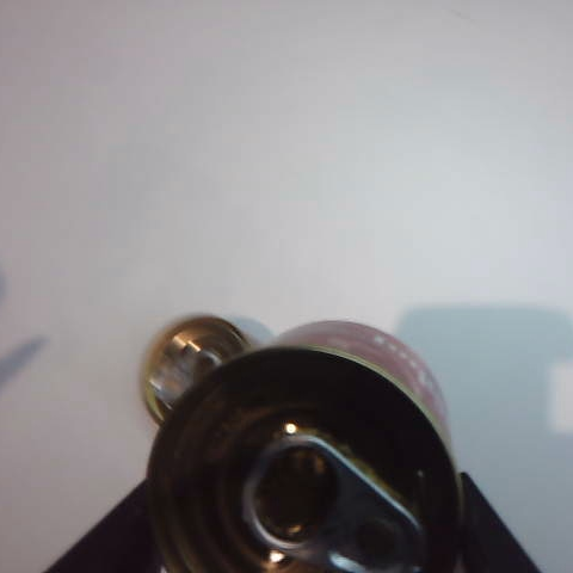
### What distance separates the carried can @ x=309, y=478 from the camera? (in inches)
3.4

